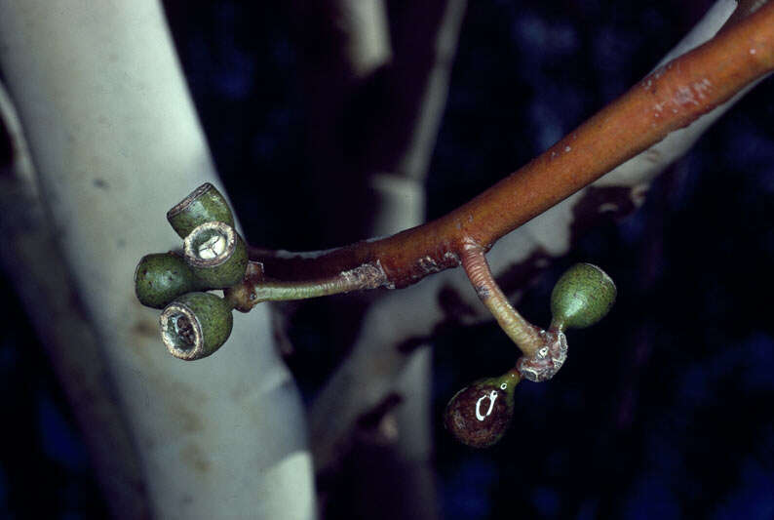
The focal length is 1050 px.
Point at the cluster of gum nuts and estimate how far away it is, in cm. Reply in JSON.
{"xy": [496, 392], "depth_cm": 10.0}
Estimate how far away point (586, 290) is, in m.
0.104
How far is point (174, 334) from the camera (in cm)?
10.0
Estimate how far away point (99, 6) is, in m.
0.136
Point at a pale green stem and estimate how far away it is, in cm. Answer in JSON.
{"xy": [499, 301], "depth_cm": 9.9}
